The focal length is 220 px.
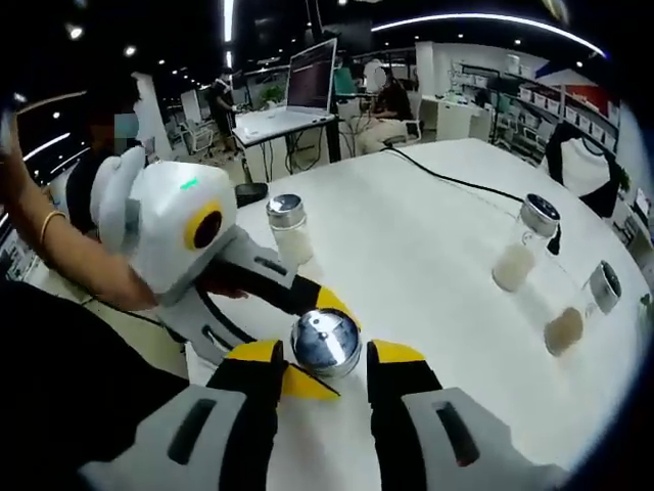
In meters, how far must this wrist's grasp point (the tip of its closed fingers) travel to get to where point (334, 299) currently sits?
0.039

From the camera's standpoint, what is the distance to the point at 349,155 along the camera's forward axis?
195.4 centimetres

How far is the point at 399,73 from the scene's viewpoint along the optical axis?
4316 millimetres

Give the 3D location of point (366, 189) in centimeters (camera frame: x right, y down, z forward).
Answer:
(8.9, -11.6, 43.4)

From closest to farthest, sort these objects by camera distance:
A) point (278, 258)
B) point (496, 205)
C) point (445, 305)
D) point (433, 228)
1. point (278, 258)
2. point (445, 305)
3. point (433, 228)
4. point (496, 205)

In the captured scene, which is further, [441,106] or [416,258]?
[441,106]

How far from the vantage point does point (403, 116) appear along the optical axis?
1.813 meters

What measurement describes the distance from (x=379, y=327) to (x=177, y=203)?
0.703 ft

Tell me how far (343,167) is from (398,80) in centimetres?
200.9

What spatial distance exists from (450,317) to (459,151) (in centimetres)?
66.4

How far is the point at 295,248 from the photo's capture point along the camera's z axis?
275 mm

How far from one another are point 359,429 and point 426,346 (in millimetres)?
108

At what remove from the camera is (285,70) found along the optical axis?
11.884ft

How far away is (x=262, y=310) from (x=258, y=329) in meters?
0.027

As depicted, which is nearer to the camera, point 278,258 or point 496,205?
point 278,258

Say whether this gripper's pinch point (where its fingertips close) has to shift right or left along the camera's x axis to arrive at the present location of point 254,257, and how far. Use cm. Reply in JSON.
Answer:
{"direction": "left", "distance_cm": 6.2}

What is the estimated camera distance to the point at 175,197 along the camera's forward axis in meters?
0.073

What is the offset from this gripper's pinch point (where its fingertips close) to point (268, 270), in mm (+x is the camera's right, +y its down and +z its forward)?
(-52, -37, 26)

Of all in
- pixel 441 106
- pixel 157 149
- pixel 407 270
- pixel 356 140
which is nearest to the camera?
pixel 407 270

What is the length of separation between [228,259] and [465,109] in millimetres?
3663

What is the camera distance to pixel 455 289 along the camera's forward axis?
0.759 feet

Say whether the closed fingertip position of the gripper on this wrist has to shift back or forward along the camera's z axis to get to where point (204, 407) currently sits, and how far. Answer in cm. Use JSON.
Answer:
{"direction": "back", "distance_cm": 8.0}

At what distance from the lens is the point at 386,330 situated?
21.0 centimetres

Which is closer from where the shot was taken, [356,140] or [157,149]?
[356,140]

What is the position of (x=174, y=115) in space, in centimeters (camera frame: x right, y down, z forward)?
(-366.8, -320.0, 362.3)

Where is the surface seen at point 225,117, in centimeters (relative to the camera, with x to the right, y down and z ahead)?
(-157.5, -205.6, 276.0)

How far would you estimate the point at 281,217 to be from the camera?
24.3cm
